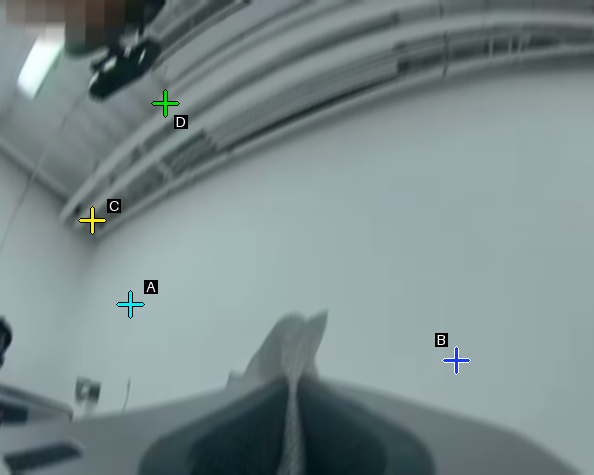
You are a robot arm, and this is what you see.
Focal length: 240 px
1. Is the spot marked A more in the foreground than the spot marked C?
Yes.
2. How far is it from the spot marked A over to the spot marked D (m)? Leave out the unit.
1.4
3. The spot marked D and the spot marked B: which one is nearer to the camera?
spot marked B
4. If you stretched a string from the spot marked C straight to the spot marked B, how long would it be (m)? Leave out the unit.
3.4
